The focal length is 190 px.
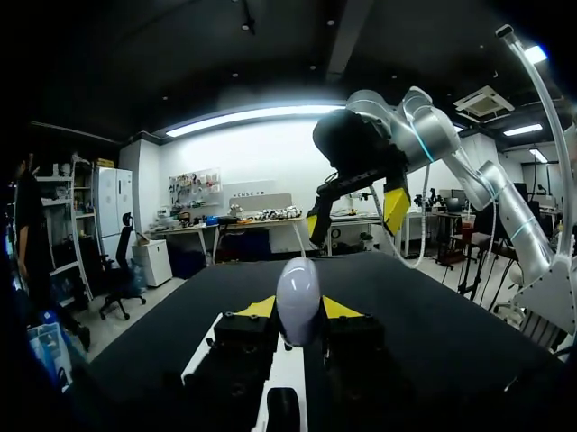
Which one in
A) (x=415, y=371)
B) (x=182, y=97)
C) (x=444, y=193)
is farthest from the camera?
(x=444, y=193)

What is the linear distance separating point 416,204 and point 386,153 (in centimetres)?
316.5

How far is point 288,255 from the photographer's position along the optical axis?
122.67 inches

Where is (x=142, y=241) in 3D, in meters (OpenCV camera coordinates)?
(-2.195, 0.208, 1.944)

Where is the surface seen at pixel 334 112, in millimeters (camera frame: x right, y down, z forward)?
(41, -141, 204)

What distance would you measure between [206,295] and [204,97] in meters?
3.478

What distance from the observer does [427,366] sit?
0.500 feet

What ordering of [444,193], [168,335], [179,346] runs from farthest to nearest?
[444,193] > [168,335] > [179,346]

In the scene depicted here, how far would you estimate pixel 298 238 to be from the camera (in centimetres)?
275.1

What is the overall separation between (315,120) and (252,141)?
1.163 m

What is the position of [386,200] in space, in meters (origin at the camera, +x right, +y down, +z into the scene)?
(0.078, -0.024, 0.162)

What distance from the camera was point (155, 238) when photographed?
2.609m

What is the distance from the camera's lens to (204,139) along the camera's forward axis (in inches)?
116.44

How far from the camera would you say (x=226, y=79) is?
7.416ft

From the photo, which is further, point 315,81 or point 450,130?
point 315,81

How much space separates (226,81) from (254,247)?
283.0 cm

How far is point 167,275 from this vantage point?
222.9 cm

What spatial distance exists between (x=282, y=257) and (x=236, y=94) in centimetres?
291.5

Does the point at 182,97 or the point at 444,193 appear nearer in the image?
the point at 182,97

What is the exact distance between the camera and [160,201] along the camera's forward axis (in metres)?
3.002

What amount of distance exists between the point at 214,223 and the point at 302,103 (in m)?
2.252

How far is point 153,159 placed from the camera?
9.118 ft
